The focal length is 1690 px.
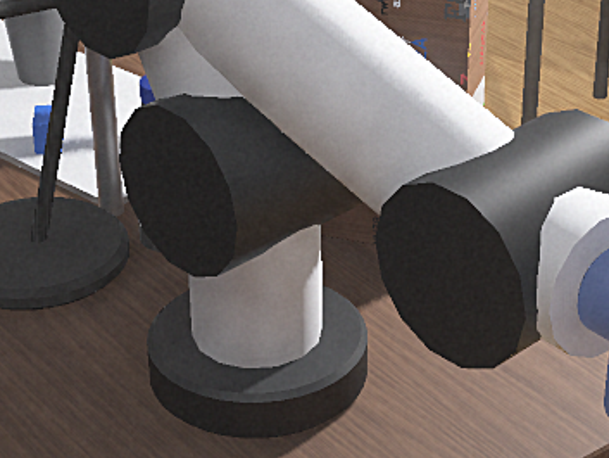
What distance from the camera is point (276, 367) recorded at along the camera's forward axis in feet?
3.461

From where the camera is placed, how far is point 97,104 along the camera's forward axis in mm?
1231

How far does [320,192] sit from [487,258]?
0.158 meters

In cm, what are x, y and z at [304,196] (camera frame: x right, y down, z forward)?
(0.0, -1.9, 98.6)

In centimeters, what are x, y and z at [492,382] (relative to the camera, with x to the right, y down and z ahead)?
(12.2, 10.0, 109.6)

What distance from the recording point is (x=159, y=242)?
3.361 ft

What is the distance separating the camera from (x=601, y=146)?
91.5 cm

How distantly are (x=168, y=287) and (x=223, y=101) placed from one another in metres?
0.257

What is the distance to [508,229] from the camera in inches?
33.74

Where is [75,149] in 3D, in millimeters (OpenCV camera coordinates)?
(-184, -64, 1359)

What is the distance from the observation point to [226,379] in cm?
104.5

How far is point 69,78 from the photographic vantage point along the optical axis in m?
1.181

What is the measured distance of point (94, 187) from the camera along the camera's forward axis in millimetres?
1307

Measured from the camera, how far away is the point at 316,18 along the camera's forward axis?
3.073 ft
